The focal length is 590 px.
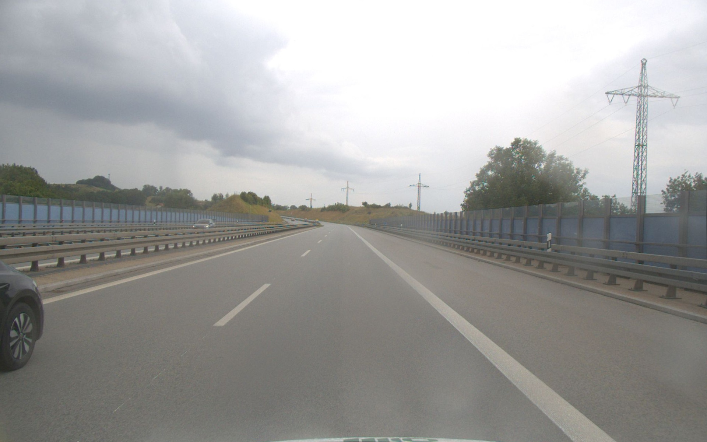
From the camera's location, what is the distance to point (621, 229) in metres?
17.1

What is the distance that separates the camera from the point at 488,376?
607 cm

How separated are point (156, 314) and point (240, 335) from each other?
2244mm

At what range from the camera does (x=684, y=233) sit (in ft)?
45.0

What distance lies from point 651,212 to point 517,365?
10777 millimetres

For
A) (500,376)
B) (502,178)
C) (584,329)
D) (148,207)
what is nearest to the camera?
(500,376)

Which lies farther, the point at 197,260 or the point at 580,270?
the point at 197,260

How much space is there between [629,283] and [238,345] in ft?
36.6

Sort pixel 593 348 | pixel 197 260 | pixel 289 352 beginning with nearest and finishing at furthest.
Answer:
pixel 289 352 → pixel 593 348 → pixel 197 260

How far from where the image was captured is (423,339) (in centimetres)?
778

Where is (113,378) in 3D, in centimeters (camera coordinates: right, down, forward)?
(-234, 146, 565)

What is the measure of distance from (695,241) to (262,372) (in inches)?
448

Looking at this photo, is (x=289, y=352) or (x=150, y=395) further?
(x=289, y=352)

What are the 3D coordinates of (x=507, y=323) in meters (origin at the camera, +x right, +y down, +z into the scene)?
(2.26, 1.55, 9.08)

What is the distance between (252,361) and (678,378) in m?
4.39

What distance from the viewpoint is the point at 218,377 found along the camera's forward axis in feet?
19.0

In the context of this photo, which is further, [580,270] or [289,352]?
[580,270]

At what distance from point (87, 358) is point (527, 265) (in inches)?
672

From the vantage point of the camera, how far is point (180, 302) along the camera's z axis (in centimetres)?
1106

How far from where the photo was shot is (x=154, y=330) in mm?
8142

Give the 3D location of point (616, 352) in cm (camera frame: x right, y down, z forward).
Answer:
(312, 156, 721)

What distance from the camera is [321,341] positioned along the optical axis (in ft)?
24.9

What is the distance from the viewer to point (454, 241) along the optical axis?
34144 millimetres
